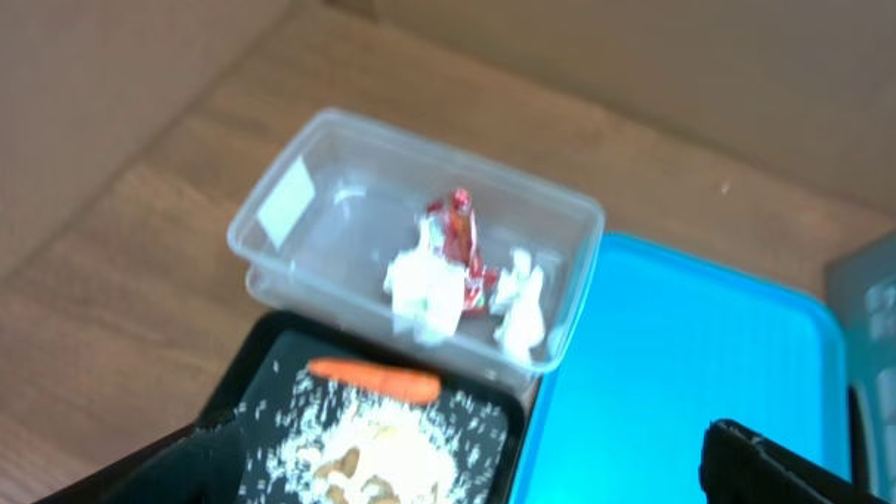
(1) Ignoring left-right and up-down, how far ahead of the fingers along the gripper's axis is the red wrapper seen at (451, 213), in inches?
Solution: 16.4in.
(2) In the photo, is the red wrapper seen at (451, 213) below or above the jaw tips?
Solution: Above.
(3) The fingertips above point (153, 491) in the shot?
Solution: Yes.
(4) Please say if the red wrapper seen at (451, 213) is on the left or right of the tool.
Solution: Left.
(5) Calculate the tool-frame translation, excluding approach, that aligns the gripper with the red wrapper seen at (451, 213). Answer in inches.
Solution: Left: 1.0in / down: 4.0in.
